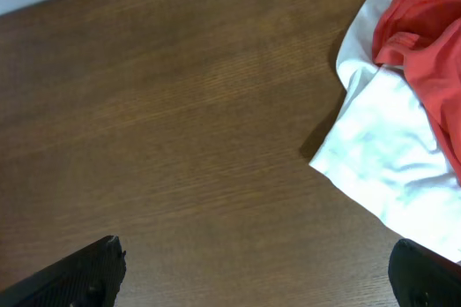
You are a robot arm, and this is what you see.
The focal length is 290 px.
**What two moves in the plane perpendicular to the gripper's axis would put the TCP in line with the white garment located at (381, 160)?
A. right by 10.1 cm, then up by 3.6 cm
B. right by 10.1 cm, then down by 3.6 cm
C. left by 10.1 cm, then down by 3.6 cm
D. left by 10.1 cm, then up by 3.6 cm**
B

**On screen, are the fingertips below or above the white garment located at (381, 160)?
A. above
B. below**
B

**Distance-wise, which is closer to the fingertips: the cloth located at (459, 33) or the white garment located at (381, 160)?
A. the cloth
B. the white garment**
B

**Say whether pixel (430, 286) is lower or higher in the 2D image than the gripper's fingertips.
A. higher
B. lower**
B

